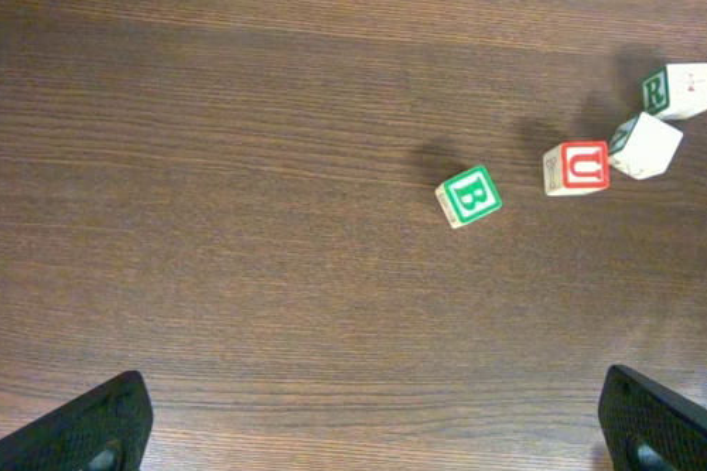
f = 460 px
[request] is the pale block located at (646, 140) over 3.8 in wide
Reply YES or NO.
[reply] NO
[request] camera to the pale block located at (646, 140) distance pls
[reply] 0.297 m
